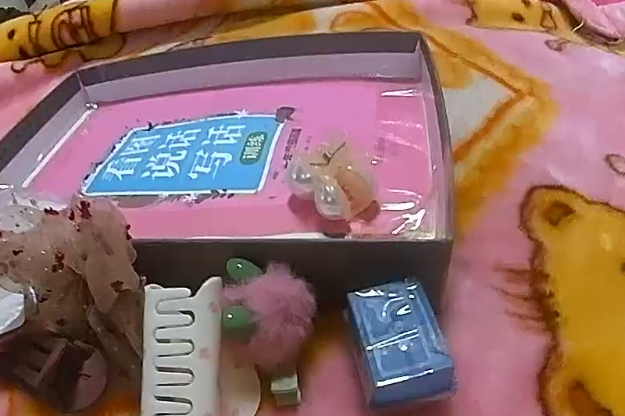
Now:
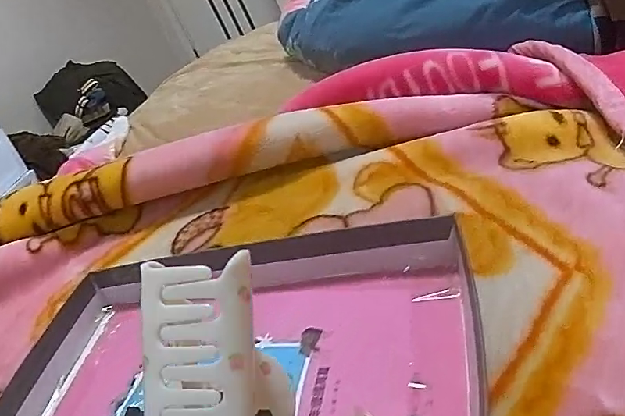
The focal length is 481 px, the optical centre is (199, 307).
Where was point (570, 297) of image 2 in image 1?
[522, 109]
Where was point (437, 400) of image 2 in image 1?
[401, 154]
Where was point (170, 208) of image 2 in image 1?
[154, 38]
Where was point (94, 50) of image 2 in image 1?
out of view
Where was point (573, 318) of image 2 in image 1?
[523, 121]
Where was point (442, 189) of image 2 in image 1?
hidden
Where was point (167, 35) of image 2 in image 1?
out of view
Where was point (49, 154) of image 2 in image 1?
hidden
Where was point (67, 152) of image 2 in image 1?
hidden
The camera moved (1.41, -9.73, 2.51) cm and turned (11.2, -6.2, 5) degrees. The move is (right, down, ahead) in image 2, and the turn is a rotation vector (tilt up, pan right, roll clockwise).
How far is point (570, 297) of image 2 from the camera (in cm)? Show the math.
Match in image 1: (522, 109)
Lens distortion: too large to triangulate
Depth by eye ≈ 21.8 cm
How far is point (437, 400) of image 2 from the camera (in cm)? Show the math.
Match in image 1: (401, 154)
Lens distortion: too large to triangulate
Depth by eye ≈ 22.1 cm
